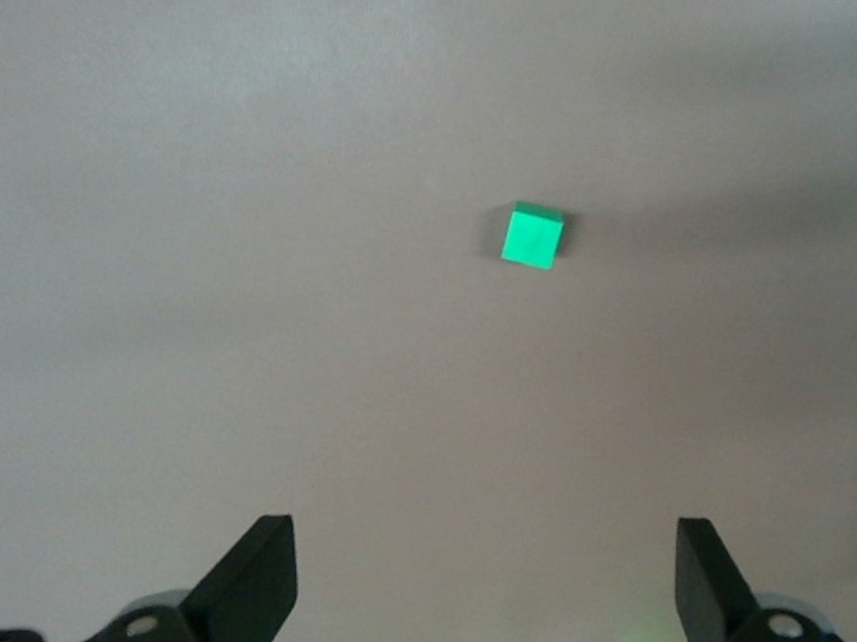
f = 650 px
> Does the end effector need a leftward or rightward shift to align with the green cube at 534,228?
From what I can see, right.
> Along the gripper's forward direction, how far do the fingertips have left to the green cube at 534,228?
About 11.6 in.
